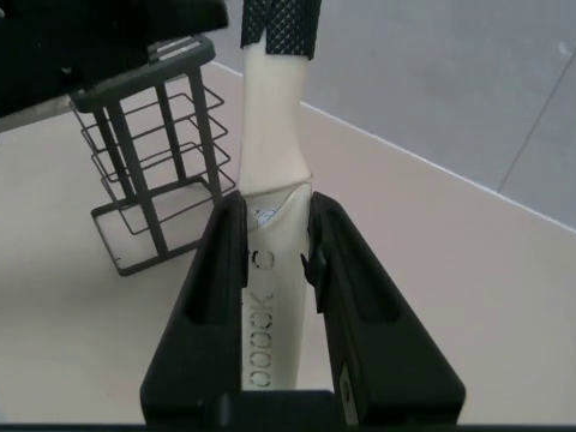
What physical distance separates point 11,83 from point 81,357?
266 mm

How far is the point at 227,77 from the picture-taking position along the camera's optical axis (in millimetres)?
758

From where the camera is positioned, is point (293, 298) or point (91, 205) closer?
point (293, 298)

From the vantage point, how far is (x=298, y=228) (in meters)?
0.111

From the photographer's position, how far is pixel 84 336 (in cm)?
35.0

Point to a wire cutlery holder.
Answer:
(151, 156)

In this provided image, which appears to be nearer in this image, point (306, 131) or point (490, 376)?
point (490, 376)

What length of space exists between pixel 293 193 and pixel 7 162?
60.8 cm

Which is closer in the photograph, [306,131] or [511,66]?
[511,66]

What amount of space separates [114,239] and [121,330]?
12.3 cm

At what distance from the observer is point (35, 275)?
0.397 m

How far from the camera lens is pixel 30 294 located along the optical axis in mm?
379

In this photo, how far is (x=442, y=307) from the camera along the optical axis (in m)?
0.398

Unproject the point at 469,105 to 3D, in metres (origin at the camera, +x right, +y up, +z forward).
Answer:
(0.221, 0.136, 0.502)

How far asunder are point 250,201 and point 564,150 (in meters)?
0.475

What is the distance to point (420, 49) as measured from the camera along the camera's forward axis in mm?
510

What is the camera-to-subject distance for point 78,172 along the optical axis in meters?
0.530

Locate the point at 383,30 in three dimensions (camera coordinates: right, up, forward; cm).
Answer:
(12.6, 24.9, 53.8)
